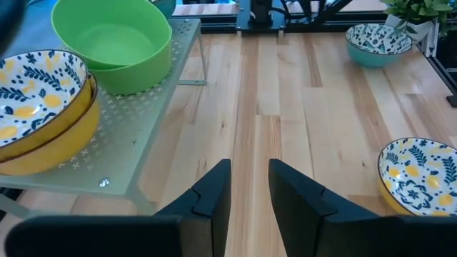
Query: Straight-line distance, gripper fingertips to the yellow lemon-patterned mini bowl at (416, 160)?
Result: 325 millimetres
Query: how far should the hand go to the side and up or down to be in front of the green bowl at (118, 35)
Result: 154 millimetres to the left / 70 millimetres up
Query: How far to go forward till I'm level with the green bowl at (118, 35)?
Result: 219 millimetres
